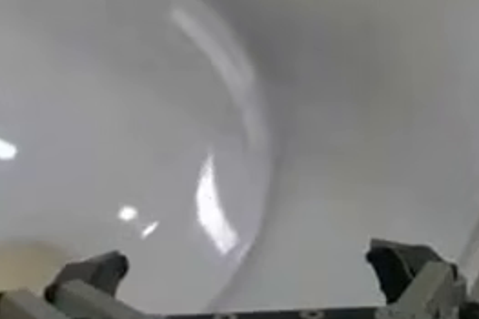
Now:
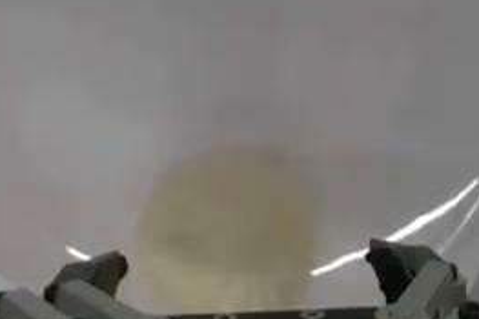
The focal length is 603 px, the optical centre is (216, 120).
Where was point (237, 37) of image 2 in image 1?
[73, 167]
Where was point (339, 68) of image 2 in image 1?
[131, 204]
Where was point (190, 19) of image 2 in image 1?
[47, 147]
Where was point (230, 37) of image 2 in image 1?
[68, 165]
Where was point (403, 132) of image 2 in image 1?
[158, 255]
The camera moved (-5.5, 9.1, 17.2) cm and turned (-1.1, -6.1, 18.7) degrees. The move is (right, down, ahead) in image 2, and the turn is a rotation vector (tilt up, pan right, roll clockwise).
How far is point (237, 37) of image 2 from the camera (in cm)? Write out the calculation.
In image 1: (73, 167)
Lens distortion: small
With the camera's turn undone = (73, 167) rotated by (1.1, 6.1, -18.7) degrees = (159, 187)
Parallax in y = 187 - 37 = 150 px
Pixels from centre = 187 - 120 = 67 px
Depth = (focal length * move down - pixels from centre * move ahead) / parallax = (603 * 9.1 - 67 * 17.2) / 150 = (5487.3 - 1152.4) / 150 = 4334.9 / 150 = 28.9 cm
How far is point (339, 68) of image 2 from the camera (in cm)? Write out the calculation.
In image 1: (131, 204)
Lens distortion: small
With the camera's turn undone = (131, 204) rotated by (1.1, 6.1, -18.7) degrees = (224, 204)
Parallax in y = 204 - 68 = 136 px
Pixels from centre = 204 - 120 = 84 px
Depth = (focal length * move down - pixels from centre * move ahead) / parallax = (603 * 9.1 - 84 * 17.2) / 136 = (5487.3 - 1444.8) / 136 = 4042.5 / 136 = 29.7 cm
